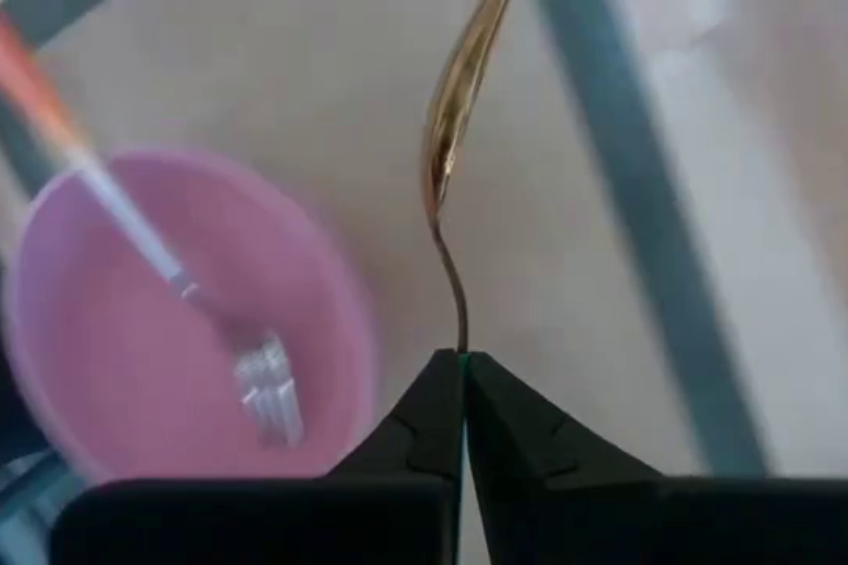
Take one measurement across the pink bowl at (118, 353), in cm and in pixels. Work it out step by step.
Real size: about 15.0 cm
Opposite edges: (5, 319), (366, 309)
Apparent size = sqrt((366 - 5)^2 + (319 - 309)^2) = 361 px
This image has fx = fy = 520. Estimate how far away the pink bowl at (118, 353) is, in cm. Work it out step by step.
Distance from the camera = focal length * real size / apparent size = 520 * 15.0 / 361 = 21.6 cm
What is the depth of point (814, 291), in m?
0.173
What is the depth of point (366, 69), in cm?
19.3
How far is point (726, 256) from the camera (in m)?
0.177
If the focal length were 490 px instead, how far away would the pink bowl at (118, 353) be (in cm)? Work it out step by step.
Distance from the camera = focal length * real size / apparent size = 490 * 15.0 / 361 = 20.4 cm
